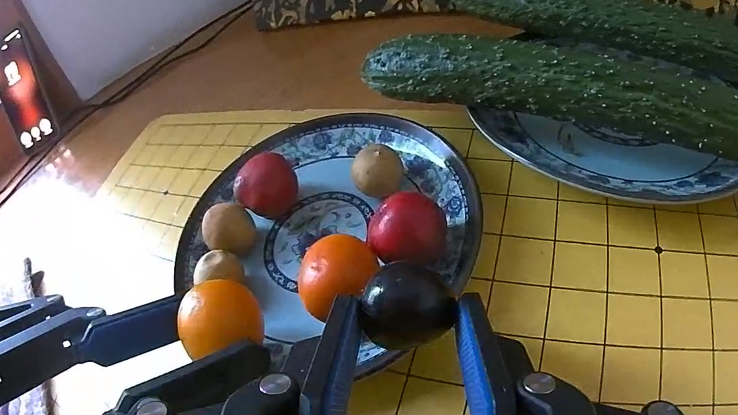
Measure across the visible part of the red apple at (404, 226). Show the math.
Real size ~ 2.9 cm
Endpoints: (368, 225), (446, 229)
Size in pixels = sqrt((446 - 368)**2 + (229 - 225)**2) = 78 px
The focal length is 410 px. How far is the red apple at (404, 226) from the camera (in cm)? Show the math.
Depth = focal length * real size / size in pixels = 410 * 2.9 / 78 = 15.2 cm
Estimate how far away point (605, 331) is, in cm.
13.8
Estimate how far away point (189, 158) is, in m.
0.259
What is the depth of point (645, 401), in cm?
11.7
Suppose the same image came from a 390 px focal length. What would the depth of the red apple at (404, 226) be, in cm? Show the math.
Depth = focal length * real size / size in pixels = 390 * 2.9 / 78 = 14.5 cm
